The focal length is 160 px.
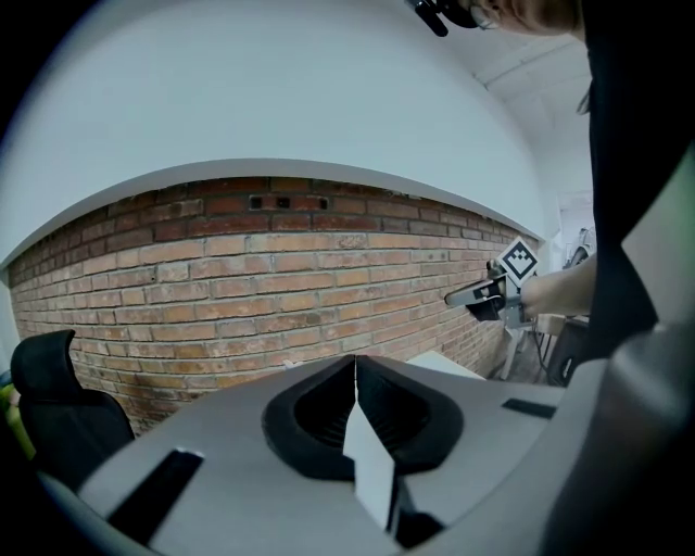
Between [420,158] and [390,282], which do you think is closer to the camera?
[420,158]

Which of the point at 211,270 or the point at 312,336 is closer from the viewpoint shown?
the point at 211,270

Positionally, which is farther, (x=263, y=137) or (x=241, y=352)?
(x=241, y=352)

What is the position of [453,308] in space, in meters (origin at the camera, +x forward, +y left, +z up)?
(0.765, -0.537, -0.166)

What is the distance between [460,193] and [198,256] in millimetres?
901

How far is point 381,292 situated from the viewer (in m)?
0.585

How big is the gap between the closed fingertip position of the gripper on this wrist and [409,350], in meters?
0.677

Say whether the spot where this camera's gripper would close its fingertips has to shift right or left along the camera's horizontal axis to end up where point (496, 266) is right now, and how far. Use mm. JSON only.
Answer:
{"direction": "right", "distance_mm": 269}

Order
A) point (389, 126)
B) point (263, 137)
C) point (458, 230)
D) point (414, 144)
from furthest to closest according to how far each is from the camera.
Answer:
point (458, 230) > point (414, 144) > point (389, 126) > point (263, 137)

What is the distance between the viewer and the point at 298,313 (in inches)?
18.93

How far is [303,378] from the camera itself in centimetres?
7.5

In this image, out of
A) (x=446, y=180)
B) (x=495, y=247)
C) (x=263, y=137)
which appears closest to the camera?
(x=263, y=137)

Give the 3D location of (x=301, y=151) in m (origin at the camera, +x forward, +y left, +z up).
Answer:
(0.304, 0.109, 0.280)

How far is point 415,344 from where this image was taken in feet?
2.236

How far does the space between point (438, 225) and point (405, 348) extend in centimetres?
56.5

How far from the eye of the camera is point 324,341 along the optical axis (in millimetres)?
519

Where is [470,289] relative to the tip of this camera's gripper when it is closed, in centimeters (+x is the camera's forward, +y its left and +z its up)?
(16.6, -22.6, 3.0)

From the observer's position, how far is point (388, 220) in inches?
22.38

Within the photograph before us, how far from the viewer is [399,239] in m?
0.594

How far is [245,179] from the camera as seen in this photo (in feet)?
1.259

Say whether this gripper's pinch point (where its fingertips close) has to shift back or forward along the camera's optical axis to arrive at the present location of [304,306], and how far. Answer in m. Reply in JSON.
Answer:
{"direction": "forward", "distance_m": 0.377}

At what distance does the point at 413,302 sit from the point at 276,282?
1.712 ft

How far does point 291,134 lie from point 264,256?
0.322 metres

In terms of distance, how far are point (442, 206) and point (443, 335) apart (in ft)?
2.092

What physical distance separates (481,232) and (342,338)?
39.32 inches

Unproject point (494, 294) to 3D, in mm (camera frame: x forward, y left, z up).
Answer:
(249, -271, -33)

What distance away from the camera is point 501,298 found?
24.5 centimetres
